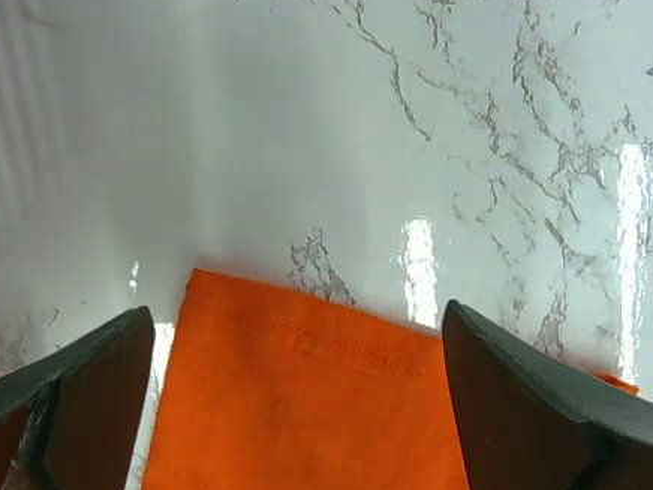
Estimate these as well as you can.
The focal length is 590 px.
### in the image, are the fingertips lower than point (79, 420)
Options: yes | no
no

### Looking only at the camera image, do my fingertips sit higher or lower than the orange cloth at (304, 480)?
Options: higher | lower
higher

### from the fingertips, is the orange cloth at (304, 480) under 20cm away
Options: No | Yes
Yes

